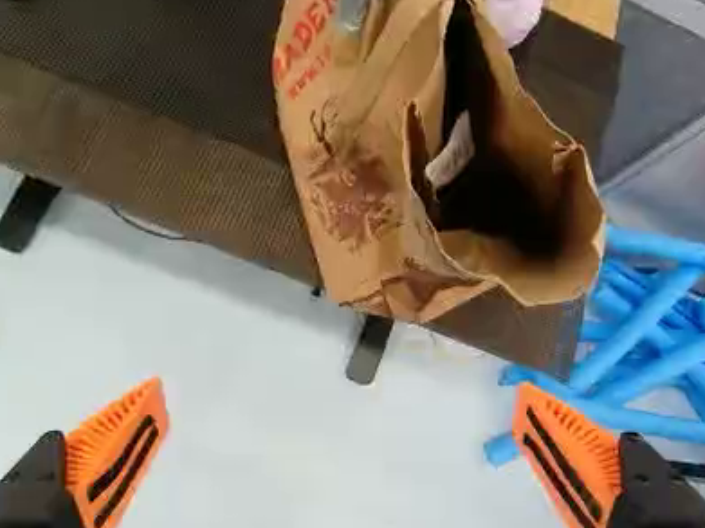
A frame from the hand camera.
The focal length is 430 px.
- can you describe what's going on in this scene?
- a gripper's two fingers point in from the bottom corners over a pale surface. above them, an open paper bag with red lettering sits on something dark with a mesh-like texture. a jumble of blue tubes is off to the right.
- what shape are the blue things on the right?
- long, thin tubes
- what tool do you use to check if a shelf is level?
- a spirit level
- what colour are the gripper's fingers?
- orange with black stripes
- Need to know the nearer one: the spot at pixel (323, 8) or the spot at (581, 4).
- The spot at pixel (323, 8) is closer to the camera.
